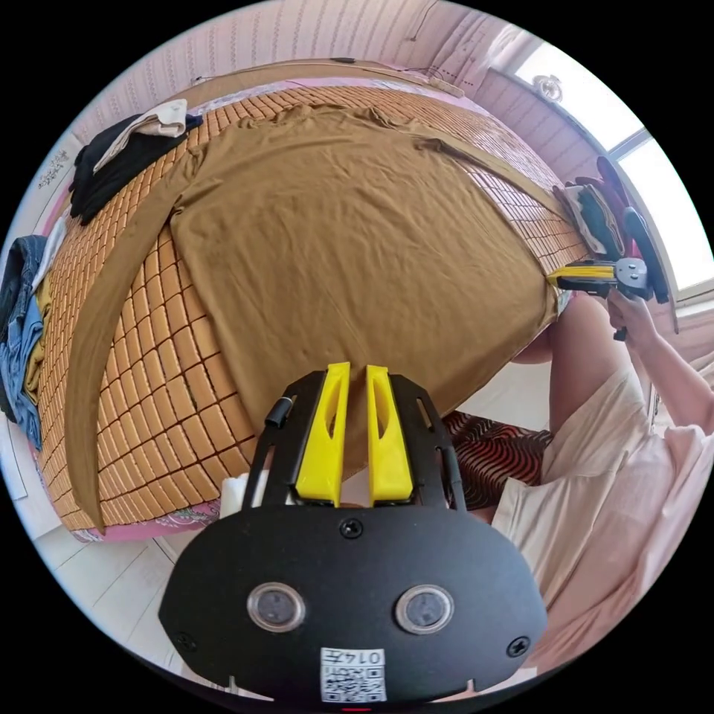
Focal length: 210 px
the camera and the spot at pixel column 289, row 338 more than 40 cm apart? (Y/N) N.
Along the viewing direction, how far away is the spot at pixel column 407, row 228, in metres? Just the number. 0.213
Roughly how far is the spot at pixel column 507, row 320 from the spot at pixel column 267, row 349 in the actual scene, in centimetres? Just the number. 28.2
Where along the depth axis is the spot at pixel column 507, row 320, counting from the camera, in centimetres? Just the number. 22.9
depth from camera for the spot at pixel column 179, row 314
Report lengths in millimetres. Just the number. 157
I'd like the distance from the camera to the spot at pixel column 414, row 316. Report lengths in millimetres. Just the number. 201
